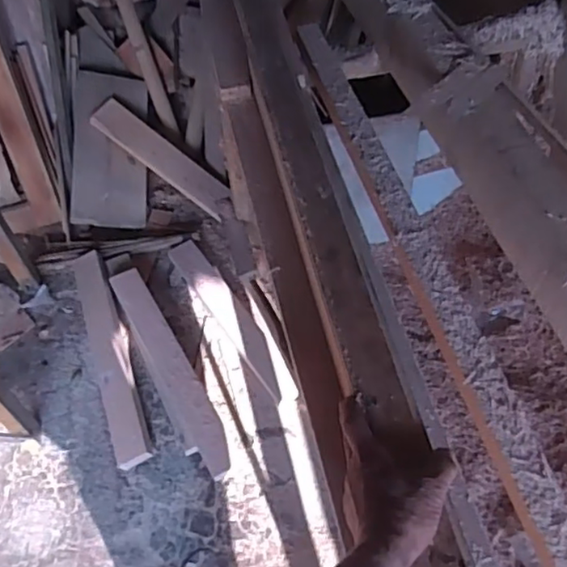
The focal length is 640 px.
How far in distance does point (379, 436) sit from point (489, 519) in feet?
2.451

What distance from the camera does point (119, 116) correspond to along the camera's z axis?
1750 millimetres

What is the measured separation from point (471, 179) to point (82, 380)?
0.990m

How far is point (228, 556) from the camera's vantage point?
4.148ft

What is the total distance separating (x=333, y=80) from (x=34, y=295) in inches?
37.61

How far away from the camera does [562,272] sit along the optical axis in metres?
0.829

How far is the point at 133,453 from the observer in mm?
1371

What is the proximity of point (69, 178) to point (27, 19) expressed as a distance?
0.426m

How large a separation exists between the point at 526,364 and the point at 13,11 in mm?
1556

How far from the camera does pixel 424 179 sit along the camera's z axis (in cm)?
169.9

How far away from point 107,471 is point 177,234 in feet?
2.102

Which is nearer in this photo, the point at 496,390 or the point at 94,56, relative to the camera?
the point at 496,390

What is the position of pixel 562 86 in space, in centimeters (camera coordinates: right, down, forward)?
(57.0, -40.3, 130.1)

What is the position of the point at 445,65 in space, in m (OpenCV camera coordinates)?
(0.261, -0.351, 1.027)

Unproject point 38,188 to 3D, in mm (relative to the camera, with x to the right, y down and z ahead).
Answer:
(-664, -259, 1723)

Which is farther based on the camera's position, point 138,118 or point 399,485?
point 138,118

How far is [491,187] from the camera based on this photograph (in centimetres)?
93.0

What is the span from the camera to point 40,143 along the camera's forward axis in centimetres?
175.6

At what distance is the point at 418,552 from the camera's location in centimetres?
51.5

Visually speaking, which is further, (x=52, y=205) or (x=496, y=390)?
(x=52, y=205)

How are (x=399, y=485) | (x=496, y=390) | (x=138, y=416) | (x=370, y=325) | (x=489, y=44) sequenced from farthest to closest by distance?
(x=138, y=416), (x=489, y=44), (x=496, y=390), (x=370, y=325), (x=399, y=485)

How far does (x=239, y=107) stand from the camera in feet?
3.306

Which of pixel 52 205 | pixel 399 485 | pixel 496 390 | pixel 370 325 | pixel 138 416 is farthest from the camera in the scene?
pixel 52 205
